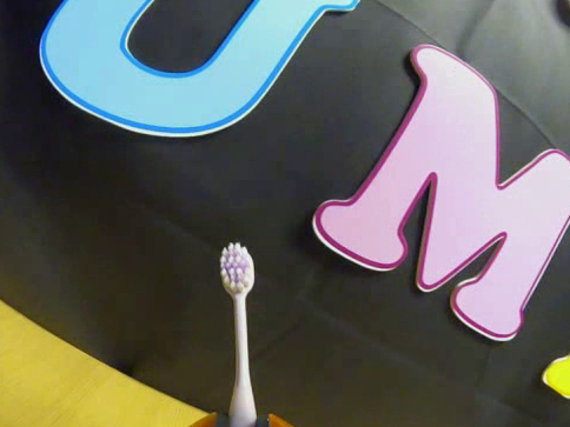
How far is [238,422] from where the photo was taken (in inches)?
4.42

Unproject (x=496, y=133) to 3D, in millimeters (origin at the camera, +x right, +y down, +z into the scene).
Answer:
(254, -115, 395)

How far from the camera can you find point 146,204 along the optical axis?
0.381 meters

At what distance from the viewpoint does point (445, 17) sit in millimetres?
379

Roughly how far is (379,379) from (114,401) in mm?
343

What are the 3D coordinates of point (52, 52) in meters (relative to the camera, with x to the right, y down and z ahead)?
(-0.241, -0.209, 0.318)

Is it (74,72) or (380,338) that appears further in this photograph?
(380,338)

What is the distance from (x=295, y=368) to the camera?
0.428m

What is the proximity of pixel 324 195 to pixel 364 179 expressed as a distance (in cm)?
4.7

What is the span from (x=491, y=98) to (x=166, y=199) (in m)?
0.403

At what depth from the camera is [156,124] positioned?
1.167 feet

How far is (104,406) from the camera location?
1.169 feet

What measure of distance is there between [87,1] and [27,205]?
0.921ft

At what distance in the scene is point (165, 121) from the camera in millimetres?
356

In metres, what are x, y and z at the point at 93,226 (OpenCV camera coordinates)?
(-0.214, 0.012, 0.385)

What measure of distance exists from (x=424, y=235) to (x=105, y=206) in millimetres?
354

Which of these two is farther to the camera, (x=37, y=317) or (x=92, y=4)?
(x=37, y=317)

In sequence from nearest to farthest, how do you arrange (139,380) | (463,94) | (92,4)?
(92,4) < (463,94) < (139,380)

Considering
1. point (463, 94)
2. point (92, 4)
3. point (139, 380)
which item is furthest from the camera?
point (139, 380)

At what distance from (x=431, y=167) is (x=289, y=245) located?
18.4 cm

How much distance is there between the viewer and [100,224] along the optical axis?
0.384m

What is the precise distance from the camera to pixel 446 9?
37.9 centimetres

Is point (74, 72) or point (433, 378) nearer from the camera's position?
point (74, 72)
